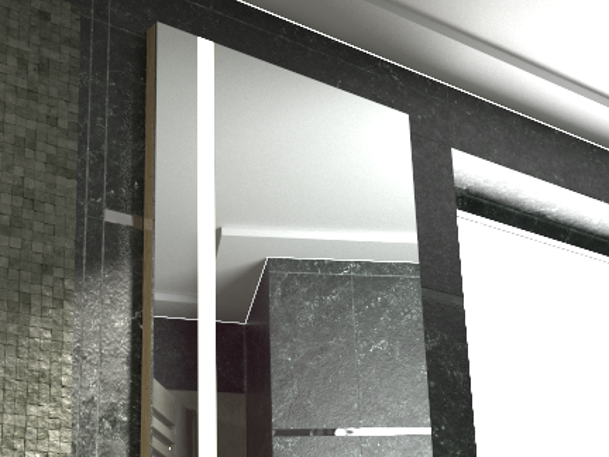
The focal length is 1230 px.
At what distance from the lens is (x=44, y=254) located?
7.74 ft

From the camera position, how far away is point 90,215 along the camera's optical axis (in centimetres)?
245

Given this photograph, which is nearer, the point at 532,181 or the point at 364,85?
the point at 364,85

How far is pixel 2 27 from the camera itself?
249cm

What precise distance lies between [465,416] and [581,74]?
1.01 metres

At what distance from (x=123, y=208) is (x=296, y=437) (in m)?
0.56

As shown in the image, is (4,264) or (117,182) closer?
(4,264)

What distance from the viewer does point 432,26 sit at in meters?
3.01

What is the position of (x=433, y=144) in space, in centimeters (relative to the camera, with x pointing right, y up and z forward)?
(33, 21, 311)

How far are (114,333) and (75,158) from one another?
35 centimetres

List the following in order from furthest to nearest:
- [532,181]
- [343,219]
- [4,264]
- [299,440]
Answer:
[532,181]
[343,219]
[299,440]
[4,264]

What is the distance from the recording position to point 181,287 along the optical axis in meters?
2.46

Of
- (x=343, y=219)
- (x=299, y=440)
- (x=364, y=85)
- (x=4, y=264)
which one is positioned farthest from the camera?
(x=364, y=85)

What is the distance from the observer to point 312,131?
2812mm

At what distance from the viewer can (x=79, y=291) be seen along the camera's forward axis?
7.80 feet

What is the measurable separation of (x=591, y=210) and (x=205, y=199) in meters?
1.41

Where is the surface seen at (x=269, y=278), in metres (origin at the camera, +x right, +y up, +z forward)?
(-0.07, -0.10, 2.59)

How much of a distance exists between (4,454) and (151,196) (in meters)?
0.59

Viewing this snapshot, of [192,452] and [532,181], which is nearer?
[192,452]

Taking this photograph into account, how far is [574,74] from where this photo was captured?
10.6ft

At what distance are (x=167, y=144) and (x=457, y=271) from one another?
0.82 m

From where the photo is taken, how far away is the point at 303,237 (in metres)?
2.69

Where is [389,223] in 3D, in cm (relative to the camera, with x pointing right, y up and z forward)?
(20, 1, 285)
